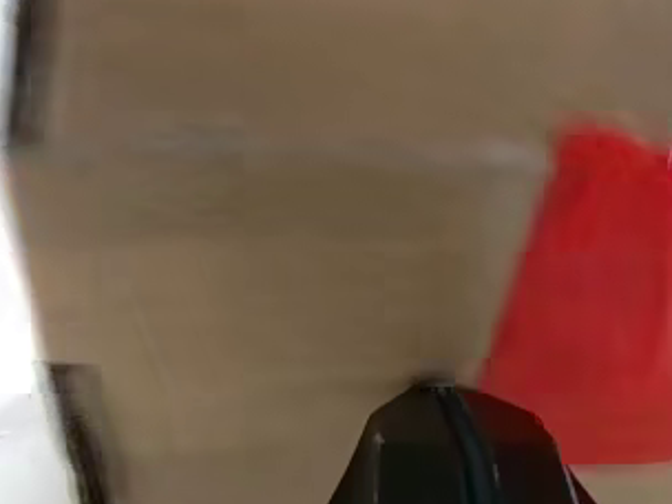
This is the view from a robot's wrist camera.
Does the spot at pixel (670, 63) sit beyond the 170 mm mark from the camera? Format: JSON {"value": false}
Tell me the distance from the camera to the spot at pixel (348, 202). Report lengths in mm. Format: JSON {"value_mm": 73}
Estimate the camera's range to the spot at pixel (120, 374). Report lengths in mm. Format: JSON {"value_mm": 84}
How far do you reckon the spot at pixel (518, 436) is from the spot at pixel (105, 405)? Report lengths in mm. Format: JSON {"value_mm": 41}
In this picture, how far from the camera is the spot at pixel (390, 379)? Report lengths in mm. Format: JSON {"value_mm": 88}
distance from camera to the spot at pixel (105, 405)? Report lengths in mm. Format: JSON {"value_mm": 86}
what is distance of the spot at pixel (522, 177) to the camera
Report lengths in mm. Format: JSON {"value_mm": 74}
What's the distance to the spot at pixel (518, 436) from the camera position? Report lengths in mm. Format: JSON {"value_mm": 72}
